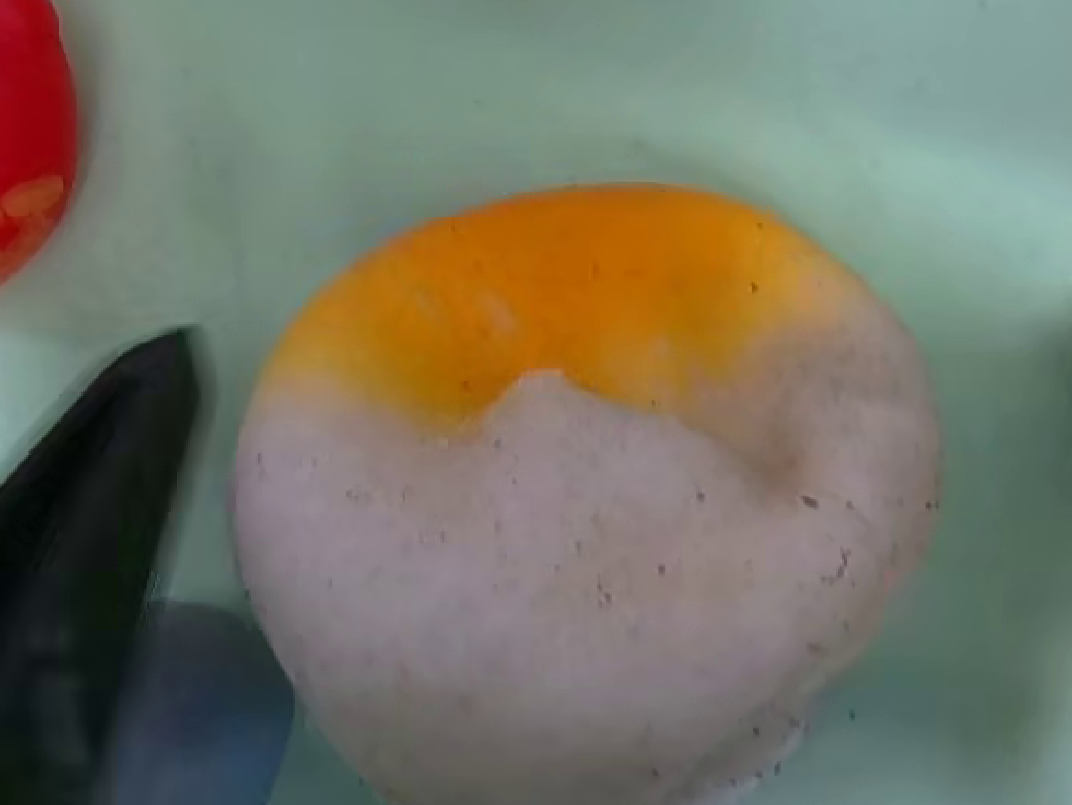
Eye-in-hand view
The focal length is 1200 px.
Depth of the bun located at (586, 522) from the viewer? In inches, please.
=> 3.8
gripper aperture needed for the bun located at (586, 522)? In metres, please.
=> 0.058
